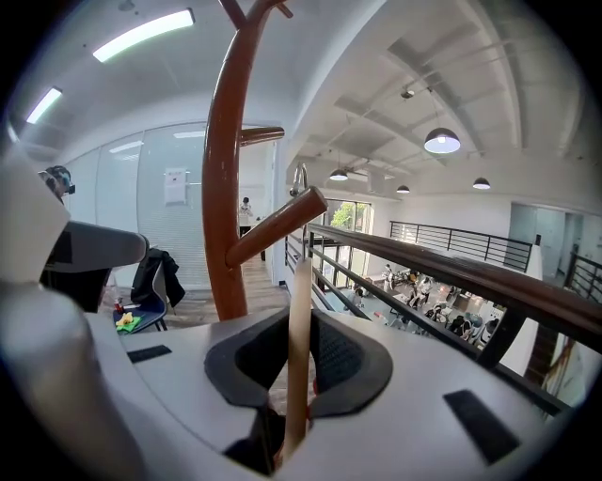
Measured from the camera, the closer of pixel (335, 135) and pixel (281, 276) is pixel (281, 276).
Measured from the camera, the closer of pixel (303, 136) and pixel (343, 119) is pixel (303, 136).
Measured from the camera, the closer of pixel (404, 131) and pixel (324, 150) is pixel (404, 131).
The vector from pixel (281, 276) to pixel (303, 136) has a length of 2.05 meters.
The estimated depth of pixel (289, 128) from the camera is 1.75 meters.
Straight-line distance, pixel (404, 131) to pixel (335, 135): 1.93 meters.
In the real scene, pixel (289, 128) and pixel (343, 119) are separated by 1.93 meters, point to point.
